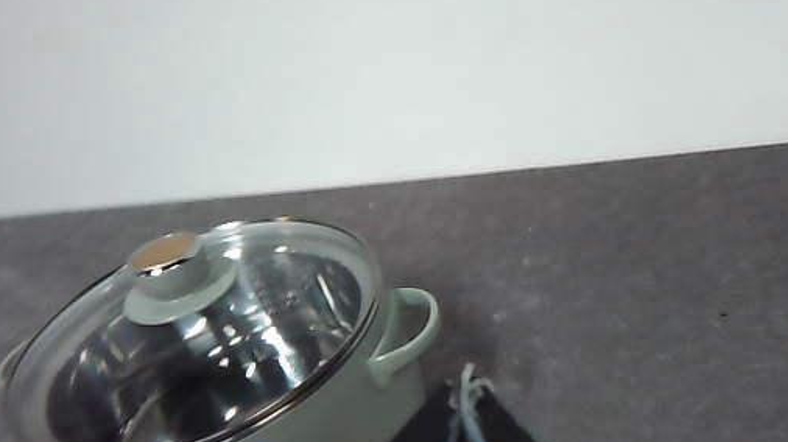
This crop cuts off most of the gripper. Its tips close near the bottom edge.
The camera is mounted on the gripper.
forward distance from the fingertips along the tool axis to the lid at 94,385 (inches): 12
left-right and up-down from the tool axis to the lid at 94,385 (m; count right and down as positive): [-0.25, 0.18]
